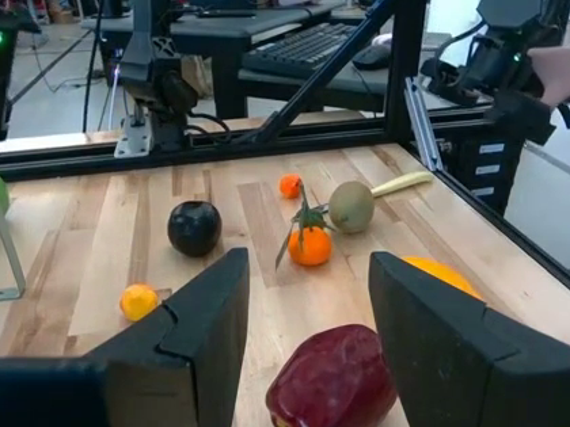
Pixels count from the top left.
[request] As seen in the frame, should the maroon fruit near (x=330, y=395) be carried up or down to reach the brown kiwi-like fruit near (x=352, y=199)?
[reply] Up
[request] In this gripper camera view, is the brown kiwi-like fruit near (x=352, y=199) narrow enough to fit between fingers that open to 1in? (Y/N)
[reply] N
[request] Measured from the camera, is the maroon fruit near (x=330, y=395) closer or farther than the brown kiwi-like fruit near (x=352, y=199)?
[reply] Closer
